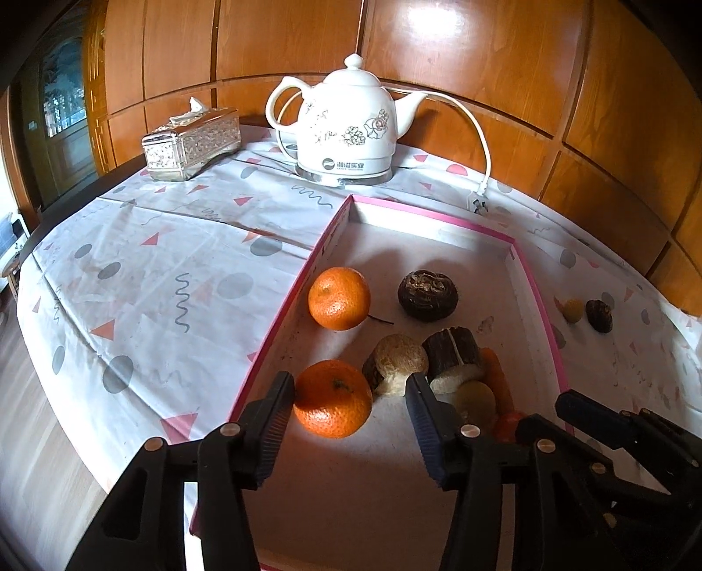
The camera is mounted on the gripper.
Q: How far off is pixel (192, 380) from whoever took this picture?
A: around 145 millimetres
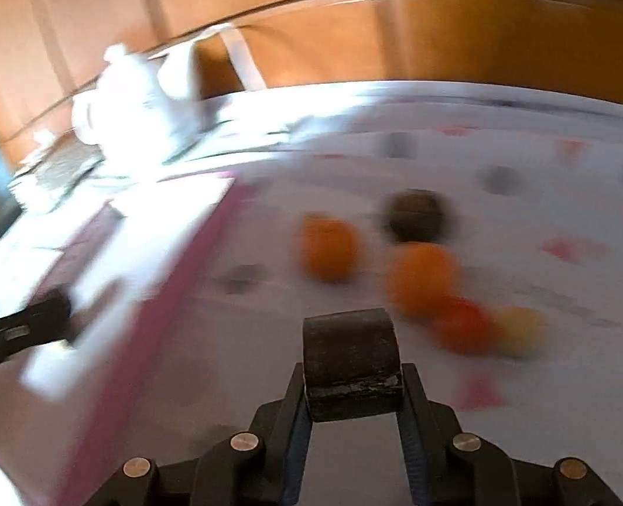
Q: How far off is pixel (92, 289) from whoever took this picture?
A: around 294 millimetres
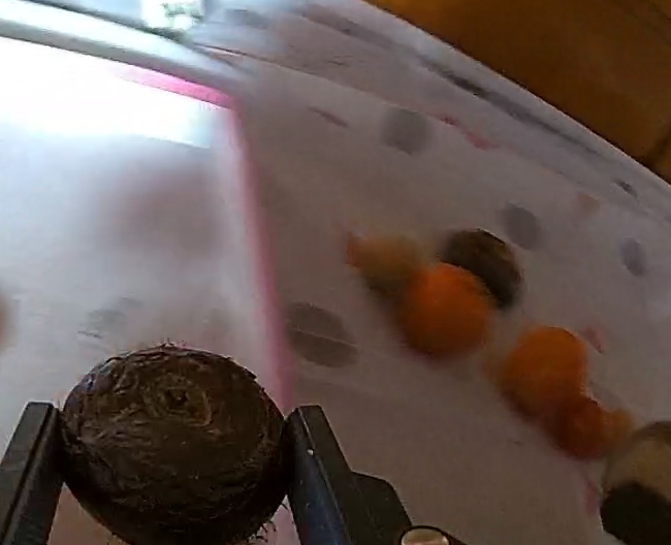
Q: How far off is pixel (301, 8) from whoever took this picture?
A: around 451 millimetres
